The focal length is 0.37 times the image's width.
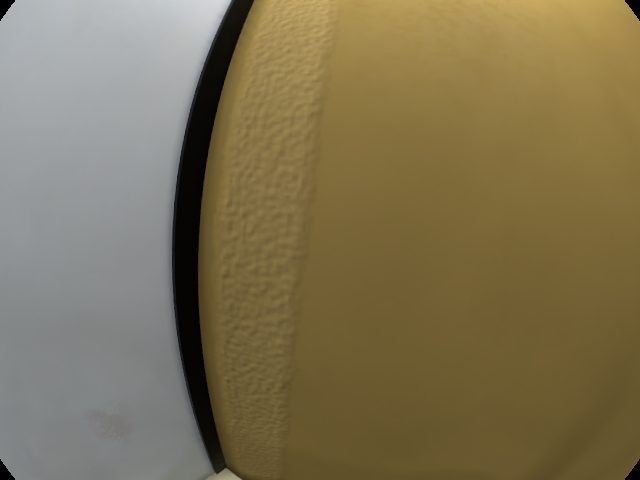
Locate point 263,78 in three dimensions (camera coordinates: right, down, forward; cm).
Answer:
(-8.7, -24.8, 29.2)

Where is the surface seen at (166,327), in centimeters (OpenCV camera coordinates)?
(-24.7, 14.1, 30.2)

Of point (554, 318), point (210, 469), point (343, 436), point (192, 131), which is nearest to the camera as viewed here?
point (554, 318)

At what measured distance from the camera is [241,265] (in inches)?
12.80

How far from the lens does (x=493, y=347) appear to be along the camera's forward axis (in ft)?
0.719

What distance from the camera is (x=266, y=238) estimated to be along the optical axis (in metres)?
0.317

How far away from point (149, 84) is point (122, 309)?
1.024 feet

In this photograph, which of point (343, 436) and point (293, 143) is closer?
point (293, 143)

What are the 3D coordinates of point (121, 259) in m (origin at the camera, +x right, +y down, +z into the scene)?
(-0.263, 0.026, 0.231)

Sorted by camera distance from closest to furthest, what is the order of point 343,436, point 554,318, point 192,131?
point 554,318 → point 192,131 → point 343,436

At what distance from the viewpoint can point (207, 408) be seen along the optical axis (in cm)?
36.7

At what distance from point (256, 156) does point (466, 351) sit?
0.389m

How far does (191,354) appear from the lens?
336 mm

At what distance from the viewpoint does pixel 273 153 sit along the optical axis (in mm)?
303

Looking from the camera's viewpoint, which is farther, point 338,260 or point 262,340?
point 262,340

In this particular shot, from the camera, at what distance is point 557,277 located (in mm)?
176

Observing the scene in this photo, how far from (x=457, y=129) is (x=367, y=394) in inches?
15.52

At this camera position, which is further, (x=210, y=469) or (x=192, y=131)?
(x=210, y=469)

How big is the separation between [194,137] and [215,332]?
0.313 meters

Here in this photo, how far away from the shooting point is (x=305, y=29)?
275mm

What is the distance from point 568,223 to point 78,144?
588 millimetres

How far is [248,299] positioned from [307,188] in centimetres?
18.3

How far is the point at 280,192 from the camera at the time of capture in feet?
1.012
